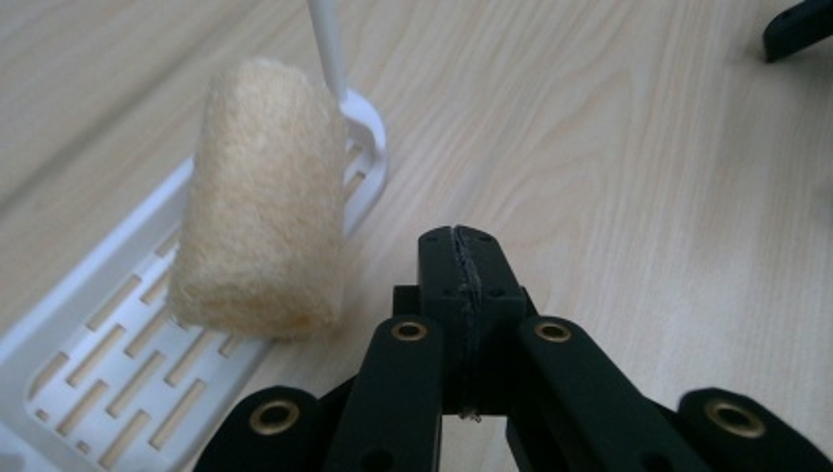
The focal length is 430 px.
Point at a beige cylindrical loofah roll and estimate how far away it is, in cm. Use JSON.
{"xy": [256, 270], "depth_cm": 12.0}
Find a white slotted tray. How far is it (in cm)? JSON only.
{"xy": [122, 380], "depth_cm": 13.9}
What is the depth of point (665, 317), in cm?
15.5
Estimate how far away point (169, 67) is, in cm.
20.7
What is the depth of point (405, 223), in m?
0.170
